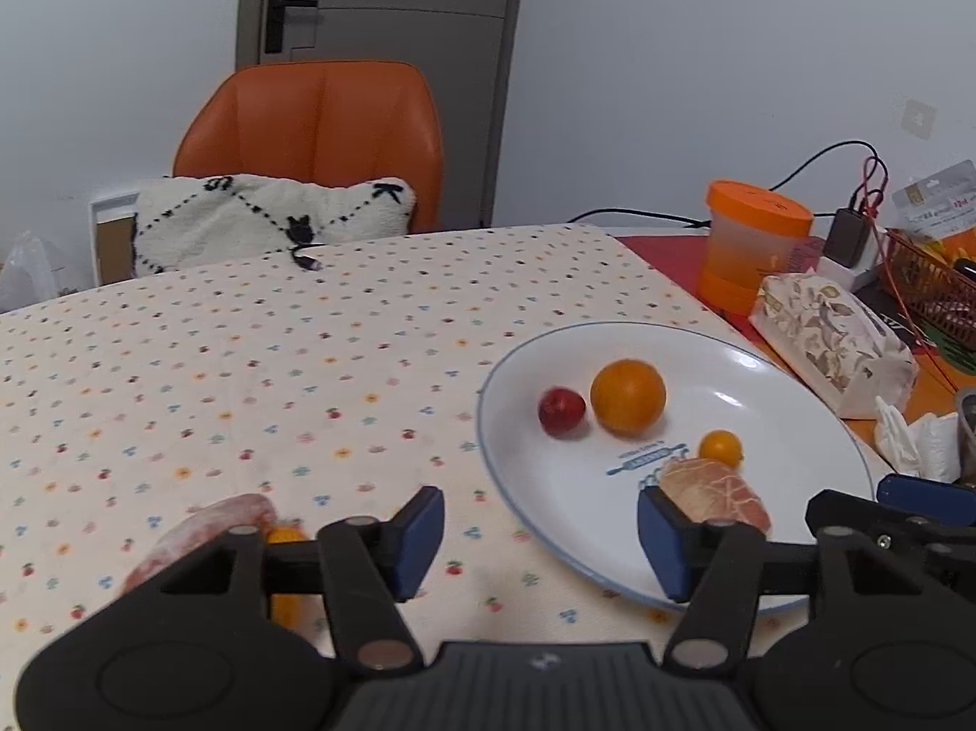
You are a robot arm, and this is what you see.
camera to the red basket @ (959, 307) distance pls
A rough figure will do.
53 cm.
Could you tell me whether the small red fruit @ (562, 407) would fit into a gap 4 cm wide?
Yes.
